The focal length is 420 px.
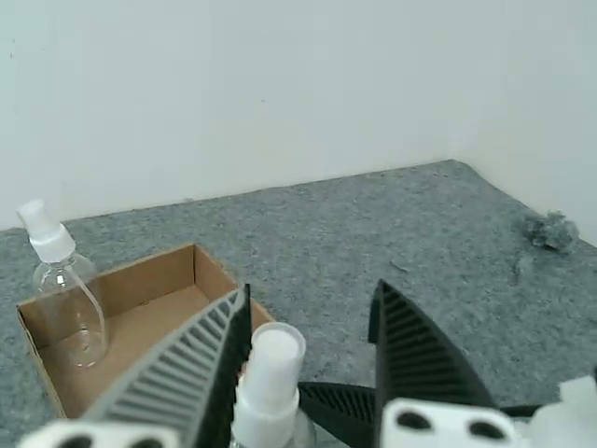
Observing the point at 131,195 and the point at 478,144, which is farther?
the point at 478,144

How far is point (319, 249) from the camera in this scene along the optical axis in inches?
22.26

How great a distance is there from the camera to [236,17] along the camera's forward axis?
515 millimetres

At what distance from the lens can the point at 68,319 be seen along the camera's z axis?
0.377 m

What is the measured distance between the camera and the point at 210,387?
0.086 meters

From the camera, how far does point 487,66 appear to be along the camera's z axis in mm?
742

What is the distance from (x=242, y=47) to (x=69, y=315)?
0.374 metres

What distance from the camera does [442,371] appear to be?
0.084m

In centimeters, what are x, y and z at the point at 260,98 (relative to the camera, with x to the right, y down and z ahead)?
(-5.1, -18.2, 58.9)

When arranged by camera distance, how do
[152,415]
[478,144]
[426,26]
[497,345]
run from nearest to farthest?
[152,415]
[497,345]
[426,26]
[478,144]

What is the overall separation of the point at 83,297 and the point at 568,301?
1.878ft

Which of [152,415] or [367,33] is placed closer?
[152,415]

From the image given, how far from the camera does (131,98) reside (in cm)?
51.8

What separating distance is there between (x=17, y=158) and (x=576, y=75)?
30.89 inches

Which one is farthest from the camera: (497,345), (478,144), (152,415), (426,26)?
(478,144)

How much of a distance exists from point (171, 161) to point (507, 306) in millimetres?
482

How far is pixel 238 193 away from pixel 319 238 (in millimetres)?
161

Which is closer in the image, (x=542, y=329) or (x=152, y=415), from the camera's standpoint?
(x=152, y=415)

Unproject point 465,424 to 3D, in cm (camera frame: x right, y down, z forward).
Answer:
(2.7, 3.1, 6.8)

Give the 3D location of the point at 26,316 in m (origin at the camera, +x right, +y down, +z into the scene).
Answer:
(-0.243, 0.079, 0.378)

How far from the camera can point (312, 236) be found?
585 mm

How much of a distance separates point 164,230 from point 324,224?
22.1cm

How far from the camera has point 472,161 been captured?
846 mm
